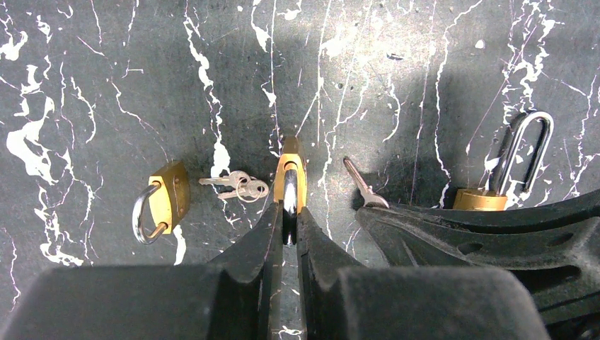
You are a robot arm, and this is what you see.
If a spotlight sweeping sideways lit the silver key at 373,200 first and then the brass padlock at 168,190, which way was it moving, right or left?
left
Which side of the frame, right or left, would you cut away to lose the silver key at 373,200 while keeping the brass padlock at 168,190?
right
